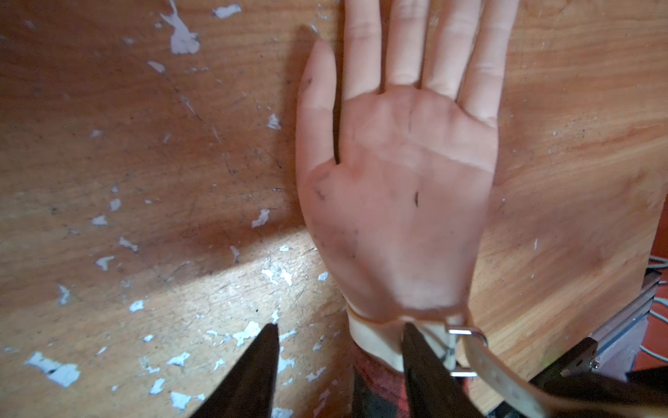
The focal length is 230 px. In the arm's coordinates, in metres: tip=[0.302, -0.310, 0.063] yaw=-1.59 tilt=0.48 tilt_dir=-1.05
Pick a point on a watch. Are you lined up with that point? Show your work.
Watch: at (375, 336)
Going straight down, the gripper lands at: (306, 277)
Gap right in the picture: about 0.020 m
Gap up in the picture: about -0.010 m
Picture right, in the arm's axes = (cos(yaw), sin(yaw)) = (cos(-1.59), sin(-1.59)) = (-0.019, -1.000)
Picture up, in the arm's axes = (-sin(yaw), cos(yaw)) = (1.000, -0.019)
Move = gap right * picture right + gap up * picture up = 0.020 * (-0.019, -1.000) + (-0.010) * (1.000, -0.019) = (-0.010, -0.020) m
New position = tip + move = (0.302, -0.310) + (-0.010, -0.020) = (0.292, -0.330) m
Distance to move = sqrt((-0.010)^2 + (-0.020)^2) = 0.022 m
Lined up (within 0.02 m)? 0.022 >= 0.02, so no
